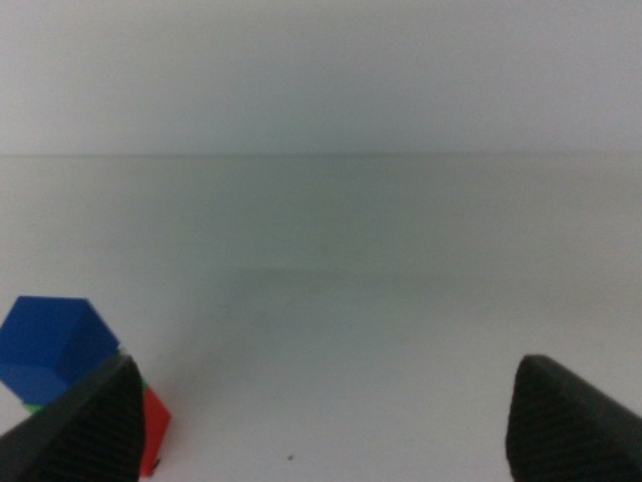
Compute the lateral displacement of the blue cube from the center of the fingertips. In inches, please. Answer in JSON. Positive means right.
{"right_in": -5.9}
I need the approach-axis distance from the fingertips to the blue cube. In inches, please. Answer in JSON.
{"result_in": 8.3}
